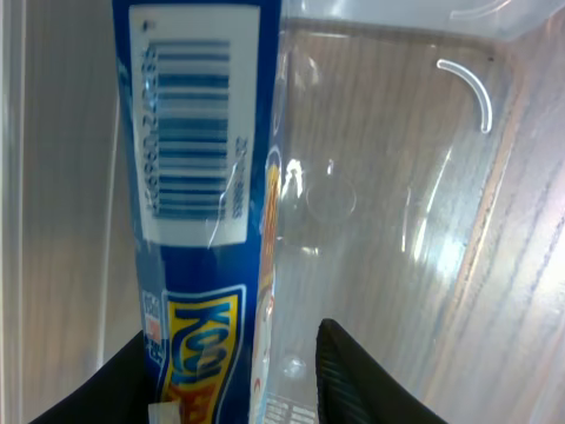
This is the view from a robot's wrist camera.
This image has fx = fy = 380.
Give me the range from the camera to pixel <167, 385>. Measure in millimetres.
It's about 59 millimetres away.
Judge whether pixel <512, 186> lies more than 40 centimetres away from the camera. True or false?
false
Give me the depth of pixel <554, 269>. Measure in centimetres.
Roughly 15.1 centimetres.
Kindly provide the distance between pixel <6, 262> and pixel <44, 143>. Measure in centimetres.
That's roughly 8.3 centimetres.
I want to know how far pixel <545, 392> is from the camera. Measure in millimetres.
Maybe 161 millimetres.
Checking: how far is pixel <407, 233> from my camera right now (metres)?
That's 0.161 metres.
